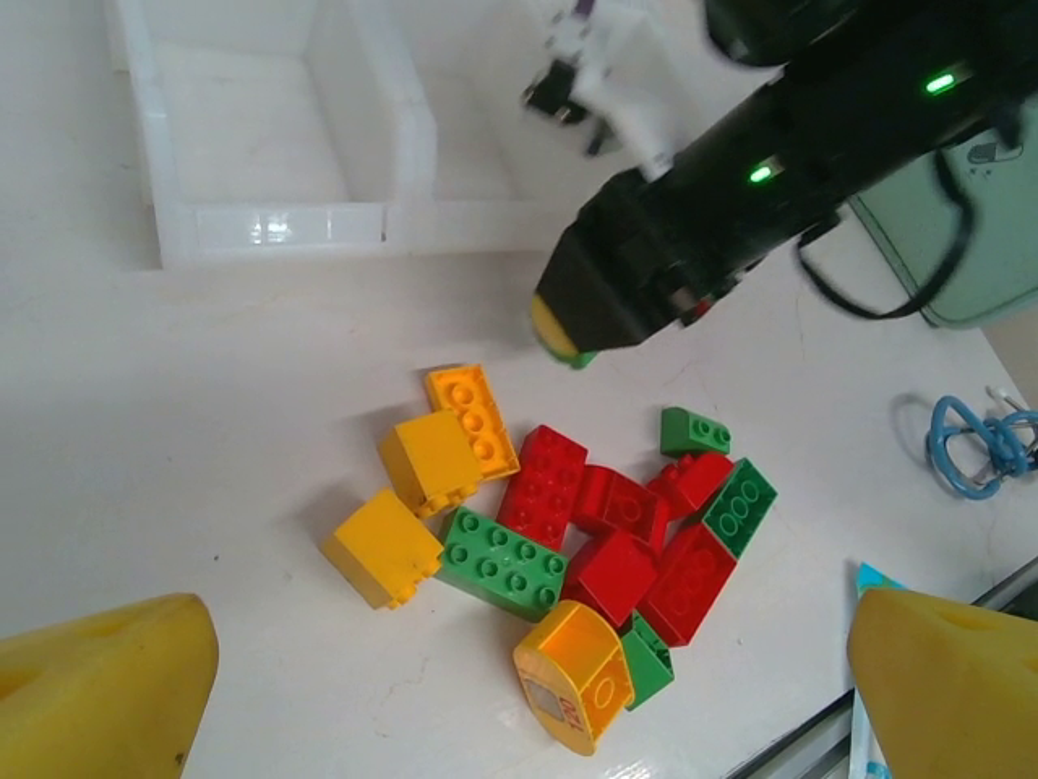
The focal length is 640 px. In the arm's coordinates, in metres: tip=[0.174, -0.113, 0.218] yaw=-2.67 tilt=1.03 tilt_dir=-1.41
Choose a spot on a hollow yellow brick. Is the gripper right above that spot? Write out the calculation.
Hollow yellow brick: pixel (459, 390)
Spot straight below the gripper: (298, 698)
Gap right in the picture ≈ 0.059 m
Gap up in the picture ≈ 0.151 m
Picture right, in the arm's axes = (cos(yaw), sin(yaw)) = (cos(-2.67), sin(-2.67)) = (-0.891, -0.454)
Picture up, in the arm's axes = (-sin(yaw), cos(yaw)) = (0.454, -0.891)
Move = gap right × picture right + gap up × picture up = 0.059 × (-0.891, -0.454) + 0.151 × (0.454, -0.891) = (0.016, -0.161) m
New position = tip + move = (0.174, -0.113) + (0.016, -0.161) = (0.190, -0.274) m
Distance to move = √(0.016² + (-0.161)²) = 0.162 m
Lined up (within 0.02 m)? 0.162 ≥ 0.02, so no
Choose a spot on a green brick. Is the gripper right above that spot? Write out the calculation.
Green brick: pixel (498, 567)
Spot straight below the gripper: (298, 698)
Gap right in the picture ≈ 0.078 m
Gap up in the picture ≈ 0.057 m
Picture right, in the arm's axes = (cos(yaw), sin(yaw)) = (cos(-2.67), sin(-2.67)) = (-0.891, -0.454)
Picture up, in the arm's axes = (-sin(yaw), cos(yaw)) = (0.454, -0.891)
Move = gap right × picture right + gap up × picture up = 0.078 × (-0.891, -0.454) + 0.057 × (0.454, -0.891) = (-0.044, -0.086) m
New position = tip + move = (0.174, -0.113) + (-0.044, -0.086) = (0.130, -0.199) m
Distance to move = √((-0.044)² + (-0.086)²) = 0.097 m
Lined up (within 0.02 m)? 0.097 ≥ 0.02, so no
